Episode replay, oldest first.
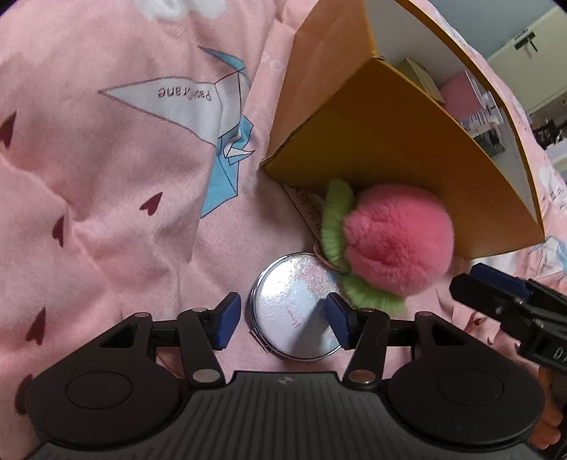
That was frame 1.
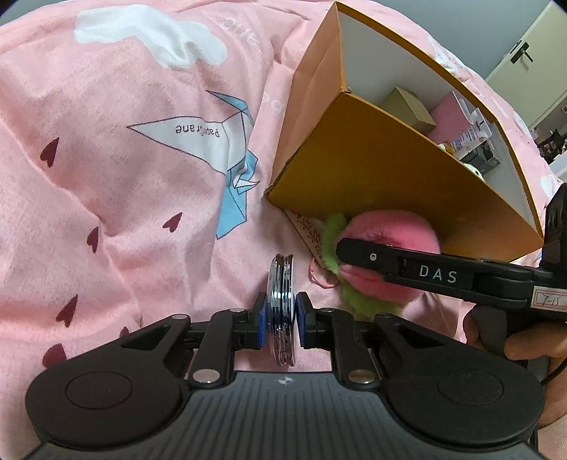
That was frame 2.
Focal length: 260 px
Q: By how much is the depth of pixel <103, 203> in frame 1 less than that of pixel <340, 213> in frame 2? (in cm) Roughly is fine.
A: 10 centimetres.
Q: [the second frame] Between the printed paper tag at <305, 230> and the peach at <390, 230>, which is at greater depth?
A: The printed paper tag.
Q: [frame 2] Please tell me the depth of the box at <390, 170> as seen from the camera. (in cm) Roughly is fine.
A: ~15 centimetres.
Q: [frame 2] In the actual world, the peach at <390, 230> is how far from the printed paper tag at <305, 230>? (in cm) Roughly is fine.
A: ~7 centimetres.
